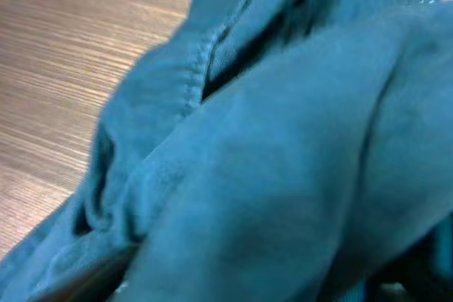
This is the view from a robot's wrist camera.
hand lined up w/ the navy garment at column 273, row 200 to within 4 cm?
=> Yes
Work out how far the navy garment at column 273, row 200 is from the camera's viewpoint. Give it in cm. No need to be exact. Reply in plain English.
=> Roughly 9 cm.
